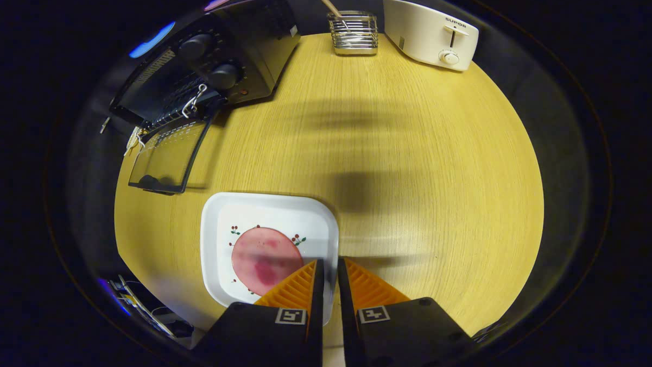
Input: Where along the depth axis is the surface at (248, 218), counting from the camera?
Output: ~17.3 cm
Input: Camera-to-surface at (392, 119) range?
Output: ~17.3 cm
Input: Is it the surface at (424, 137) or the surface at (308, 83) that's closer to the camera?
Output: the surface at (424, 137)
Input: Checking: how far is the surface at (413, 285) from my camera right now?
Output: ~13.6 cm
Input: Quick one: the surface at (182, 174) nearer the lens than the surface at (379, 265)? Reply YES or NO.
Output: NO
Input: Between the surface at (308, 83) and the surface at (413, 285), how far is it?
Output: ~30.9 cm
